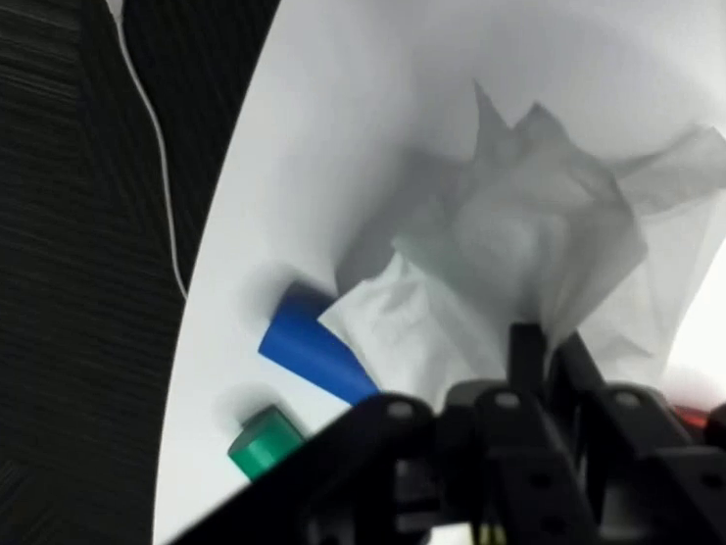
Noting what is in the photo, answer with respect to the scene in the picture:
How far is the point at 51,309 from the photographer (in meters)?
1.29

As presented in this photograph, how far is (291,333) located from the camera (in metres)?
0.29

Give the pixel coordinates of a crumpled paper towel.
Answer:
(543, 221)

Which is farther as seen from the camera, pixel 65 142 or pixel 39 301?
pixel 39 301

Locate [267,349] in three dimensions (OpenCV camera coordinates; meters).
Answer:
(-0.039, 0.032, 0.297)

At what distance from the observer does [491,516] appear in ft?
0.32

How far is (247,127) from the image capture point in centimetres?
28.6

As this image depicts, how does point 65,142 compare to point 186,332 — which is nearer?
point 186,332

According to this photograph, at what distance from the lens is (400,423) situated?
11.6 centimetres

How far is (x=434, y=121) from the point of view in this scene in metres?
0.27

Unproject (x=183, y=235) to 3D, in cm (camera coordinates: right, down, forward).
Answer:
(-28.5, -5.8, 117.1)

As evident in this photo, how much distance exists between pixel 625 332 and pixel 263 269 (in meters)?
0.18

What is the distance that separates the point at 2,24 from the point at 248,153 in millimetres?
1008

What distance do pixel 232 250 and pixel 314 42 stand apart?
9.3cm

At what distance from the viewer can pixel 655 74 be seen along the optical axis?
0.24 metres

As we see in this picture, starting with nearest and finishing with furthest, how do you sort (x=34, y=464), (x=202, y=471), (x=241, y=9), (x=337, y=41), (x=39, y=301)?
(x=337, y=41) < (x=202, y=471) < (x=241, y=9) < (x=39, y=301) < (x=34, y=464)

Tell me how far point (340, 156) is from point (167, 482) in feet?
0.64

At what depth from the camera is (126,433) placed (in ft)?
4.45
